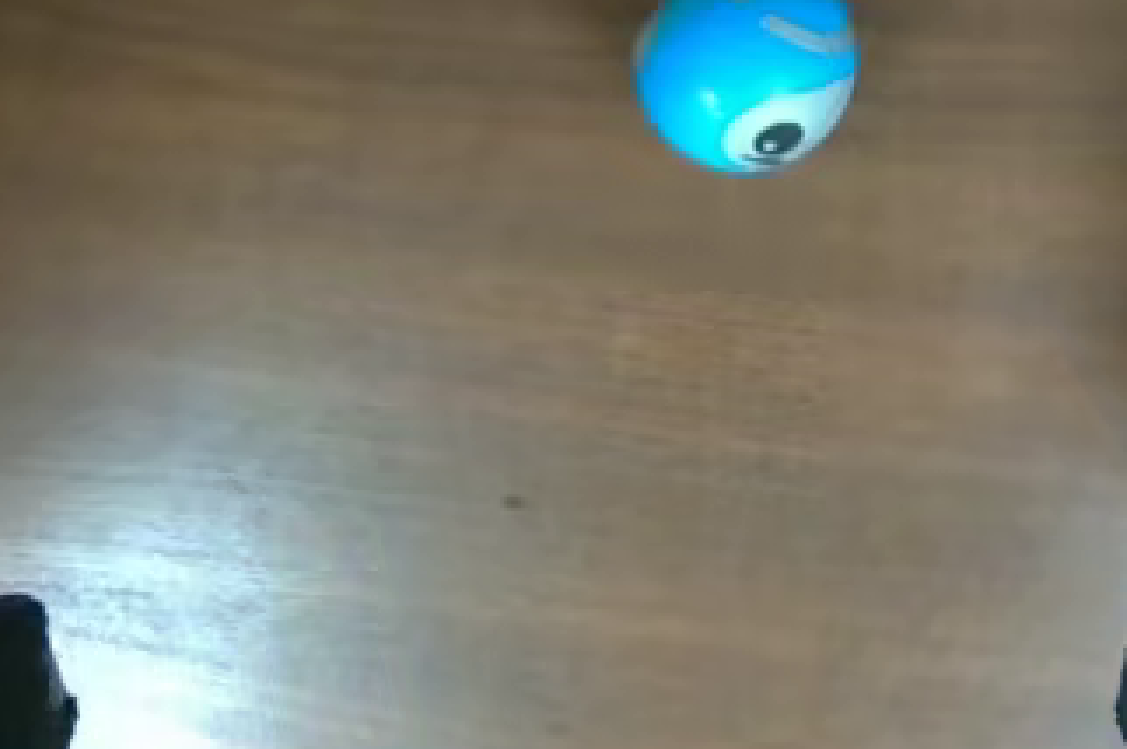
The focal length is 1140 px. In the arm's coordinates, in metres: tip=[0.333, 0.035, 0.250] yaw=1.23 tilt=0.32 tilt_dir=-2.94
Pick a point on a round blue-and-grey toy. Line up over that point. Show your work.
Round blue-and-grey toy: pixel (747, 54)
Spot straight below the gripper: (743, 206)
Error right in the picture ≈ 0.001 m
Error up in the picture ≈ 0.047 m
Picture right, in the arm's axes = (cos(yaw), sin(yaw)) = (cos(1.23), sin(1.23)) = (0.334, 0.942)
Picture up, in the arm's axes = (-sin(yaw), cos(yaw)) = (-0.942, 0.334)
Move = error right × picture right + error up × picture up = 0.001 × (0.334, 0.942) + 0.047 × (-0.942, 0.334) = (-0.044, 0.017) m
New position = tip + move = (0.333, 0.035) + (-0.044, 0.017) = (0.289, 0.052) m
Length of the move = √((-0.044)² + 0.017²) = 0.047 m
Lined up before the move (within 0.02 m)? 0.047 ≥ 0.02, so no
